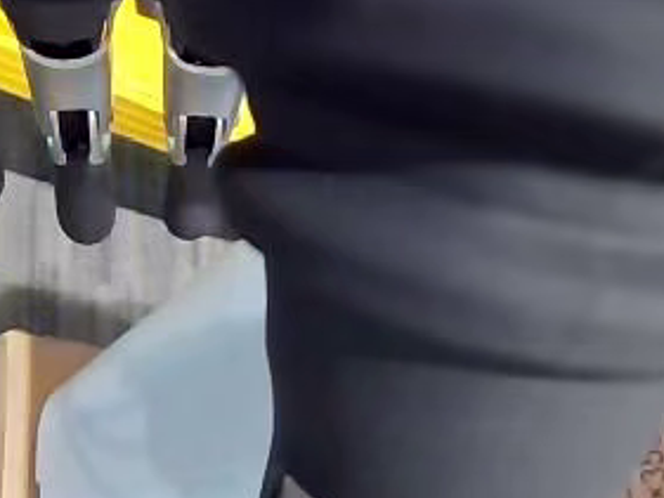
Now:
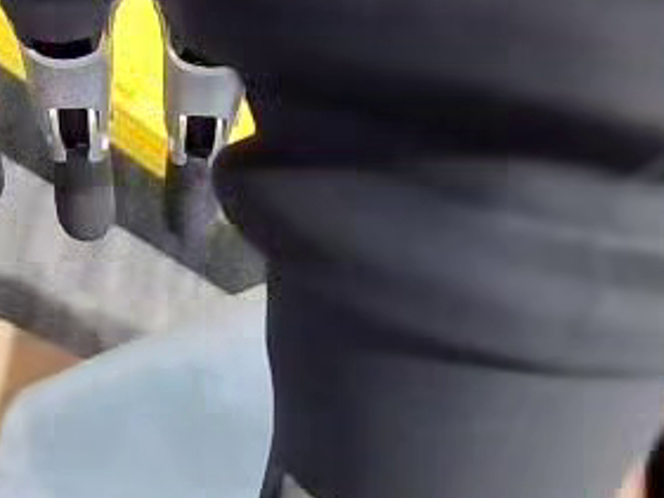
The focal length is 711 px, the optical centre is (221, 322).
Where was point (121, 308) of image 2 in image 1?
[145, 295]
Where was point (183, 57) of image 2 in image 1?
on the gripper
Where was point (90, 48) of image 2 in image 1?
on the gripper
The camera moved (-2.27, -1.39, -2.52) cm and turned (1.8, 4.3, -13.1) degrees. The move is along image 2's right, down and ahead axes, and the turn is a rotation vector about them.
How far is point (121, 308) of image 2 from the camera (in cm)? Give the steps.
In image 1: (145, 295)
Lens distortion: small
With the camera's turn undone = (145, 295) rotated by (-1.8, -4.3, 13.1) degrees = (97, 294)
Disparity in x = 97 - 121 = -24 px
Pixels from centre = 97 - 221 = -124 px
Depth = (focal length · move right - pixels from centre · move ahead) / disparity = (711 · (-2.27) - (-124) · (-2.52)) / (-24) = (-1613.97 - 312.48) / (-24) = -1926.45 / (-24) = 80.3 cm
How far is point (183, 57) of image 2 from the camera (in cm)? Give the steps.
In image 1: it moves with the camera, so can't triangulate
Depth by eye ≈ 13.9 cm
